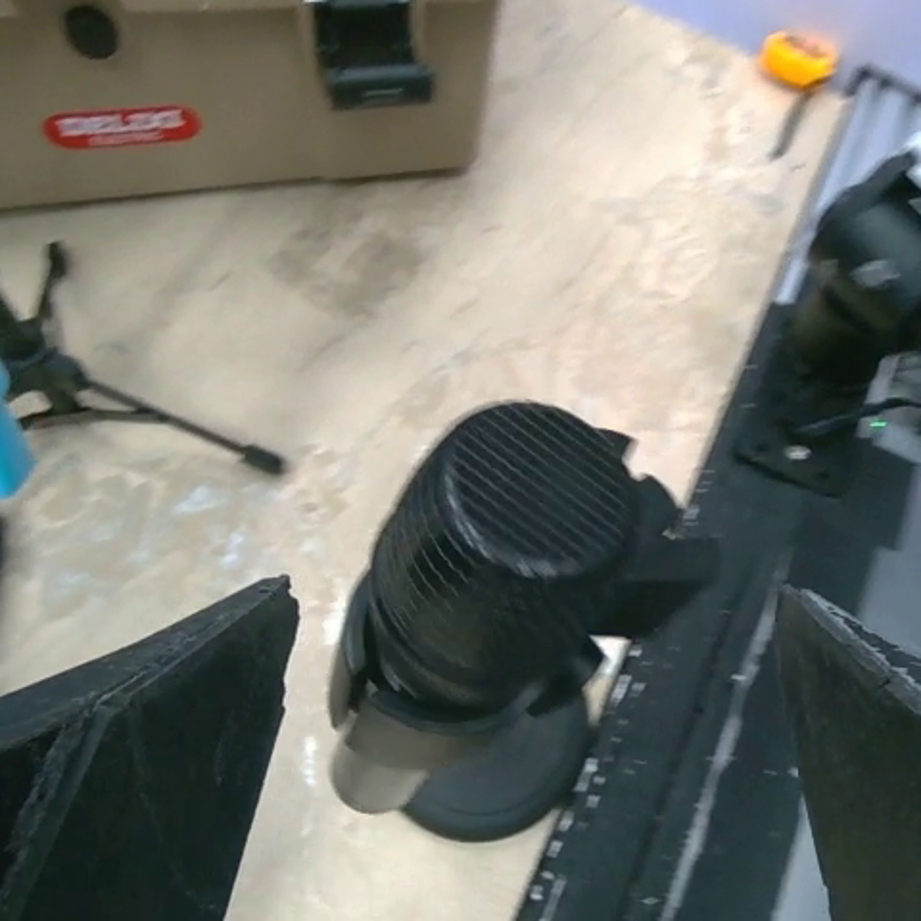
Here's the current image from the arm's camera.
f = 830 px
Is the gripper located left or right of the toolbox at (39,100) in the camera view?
Right.

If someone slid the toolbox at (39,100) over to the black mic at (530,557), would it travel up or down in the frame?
Down.

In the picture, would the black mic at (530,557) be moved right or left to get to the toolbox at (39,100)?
Left.

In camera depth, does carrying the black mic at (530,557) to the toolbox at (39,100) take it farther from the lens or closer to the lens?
Farther.

